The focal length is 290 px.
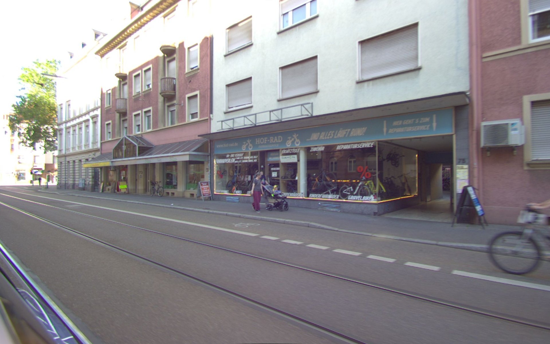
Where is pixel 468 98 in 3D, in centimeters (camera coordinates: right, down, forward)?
(588, -209, 850)

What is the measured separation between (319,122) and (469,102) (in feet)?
16.9

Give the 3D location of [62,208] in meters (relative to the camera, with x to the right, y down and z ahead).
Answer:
(-10.85, 1.88, 14.90)

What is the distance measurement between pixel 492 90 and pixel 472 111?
2.51 ft

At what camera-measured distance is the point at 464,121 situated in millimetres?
8794

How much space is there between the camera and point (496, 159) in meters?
8.41

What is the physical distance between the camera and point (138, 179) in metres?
23.8

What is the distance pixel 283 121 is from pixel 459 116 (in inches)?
248

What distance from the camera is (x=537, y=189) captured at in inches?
307

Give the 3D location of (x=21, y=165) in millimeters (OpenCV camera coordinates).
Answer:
(-64688, -1292, 74240)

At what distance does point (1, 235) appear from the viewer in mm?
7629

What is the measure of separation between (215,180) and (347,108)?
8.91 metres

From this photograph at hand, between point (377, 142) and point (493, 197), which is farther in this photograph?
point (377, 142)

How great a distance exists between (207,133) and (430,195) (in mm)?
13735

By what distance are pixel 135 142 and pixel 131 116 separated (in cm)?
434

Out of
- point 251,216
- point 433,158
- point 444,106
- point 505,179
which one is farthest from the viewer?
point 433,158

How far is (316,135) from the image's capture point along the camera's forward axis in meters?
12.3

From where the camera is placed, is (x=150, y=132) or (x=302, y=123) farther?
(x=150, y=132)

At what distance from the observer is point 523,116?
7885 mm

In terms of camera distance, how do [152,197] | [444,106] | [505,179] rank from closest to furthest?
[505,179] < [444,106] < [152,197]

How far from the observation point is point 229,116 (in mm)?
16036

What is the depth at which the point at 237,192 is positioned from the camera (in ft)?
51.1

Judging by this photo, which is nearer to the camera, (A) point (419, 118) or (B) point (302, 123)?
(A) point (419, 118)
